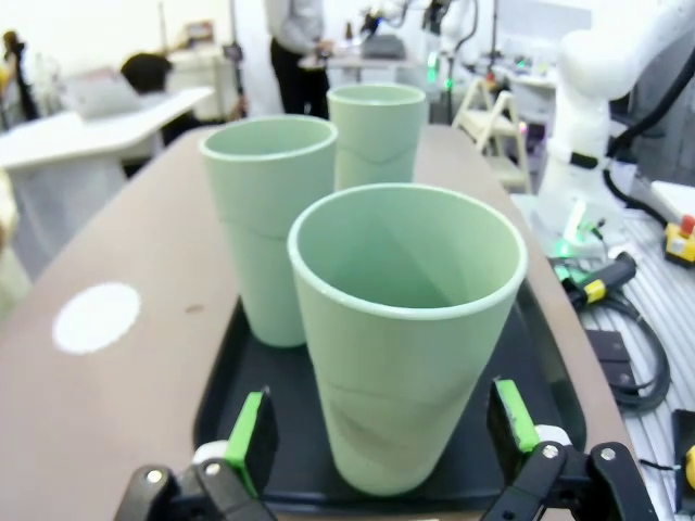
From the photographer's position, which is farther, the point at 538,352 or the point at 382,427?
the point at 538,352

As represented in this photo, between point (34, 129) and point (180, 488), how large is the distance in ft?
6.07

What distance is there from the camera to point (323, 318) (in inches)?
5.02

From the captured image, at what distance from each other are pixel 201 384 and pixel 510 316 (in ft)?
0.90

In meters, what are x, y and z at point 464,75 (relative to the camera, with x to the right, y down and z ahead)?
(0.626, -1.172, 1.968)

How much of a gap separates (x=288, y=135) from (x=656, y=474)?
545mm

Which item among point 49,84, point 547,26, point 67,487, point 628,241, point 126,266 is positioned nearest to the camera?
point 67,487

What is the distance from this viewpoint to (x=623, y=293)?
0.59 m

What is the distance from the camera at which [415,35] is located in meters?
2.40

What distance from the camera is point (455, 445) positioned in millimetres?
244

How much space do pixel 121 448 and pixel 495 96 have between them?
2242 mm

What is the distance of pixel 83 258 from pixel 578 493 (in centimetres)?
52.6

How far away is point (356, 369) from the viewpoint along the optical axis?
0.435 ft

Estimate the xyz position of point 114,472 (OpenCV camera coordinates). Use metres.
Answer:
(-0.167, 0.133, 0.215)

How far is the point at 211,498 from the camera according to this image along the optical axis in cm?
8.0

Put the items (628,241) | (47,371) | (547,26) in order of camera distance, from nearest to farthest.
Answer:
(47,371) < (628,241) < (547,26)

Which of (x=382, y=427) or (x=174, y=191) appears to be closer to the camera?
(x=382, y=427)

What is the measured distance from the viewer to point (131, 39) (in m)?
3.43

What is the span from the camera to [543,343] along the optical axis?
30.6 cm

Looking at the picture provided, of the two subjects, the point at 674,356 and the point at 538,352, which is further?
the point at 674,356

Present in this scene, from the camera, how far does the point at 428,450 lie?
17.6cm

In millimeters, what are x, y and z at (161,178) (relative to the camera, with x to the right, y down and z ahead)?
(-321, -171, 586)

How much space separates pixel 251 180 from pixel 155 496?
0.565ft
